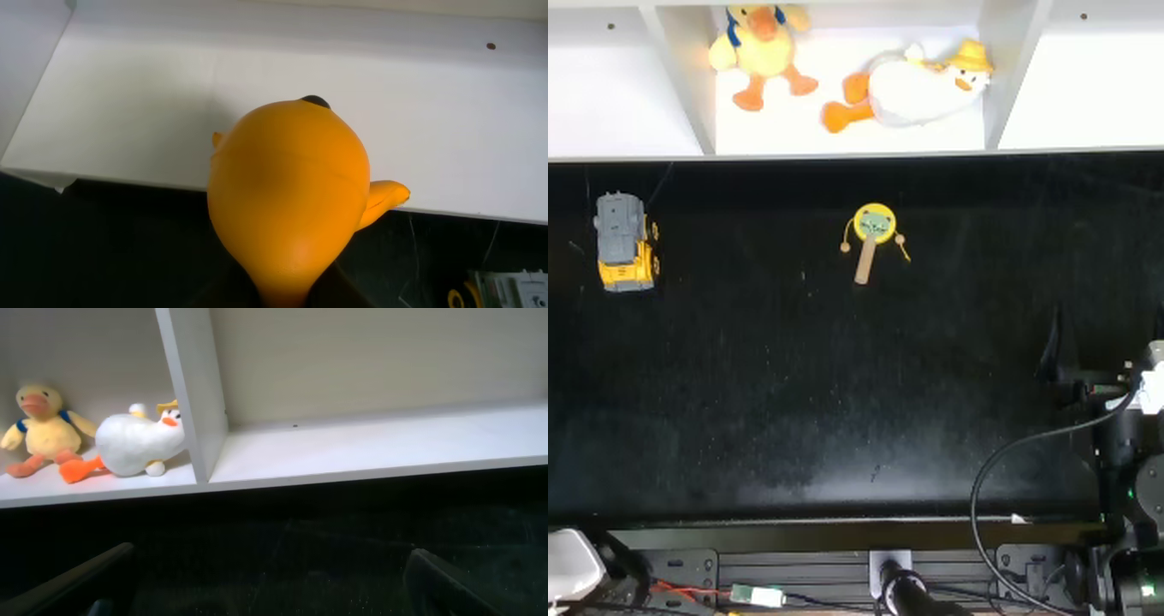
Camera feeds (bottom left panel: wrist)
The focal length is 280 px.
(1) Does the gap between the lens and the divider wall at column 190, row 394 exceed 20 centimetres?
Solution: Yes.
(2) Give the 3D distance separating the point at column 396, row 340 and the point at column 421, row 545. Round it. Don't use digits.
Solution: Thirty centimetres.
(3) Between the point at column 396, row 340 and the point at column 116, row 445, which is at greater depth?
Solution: The point at column 396, row 340.
